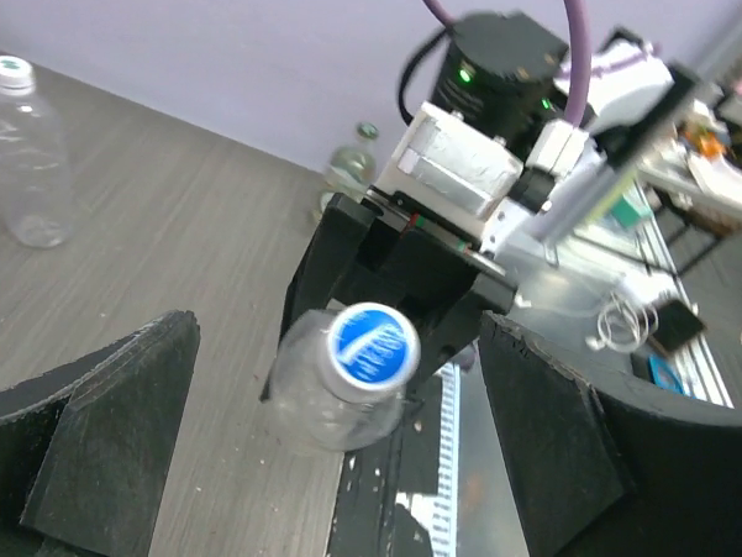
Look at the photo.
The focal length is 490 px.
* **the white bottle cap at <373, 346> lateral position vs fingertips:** 0.4 in to the right.
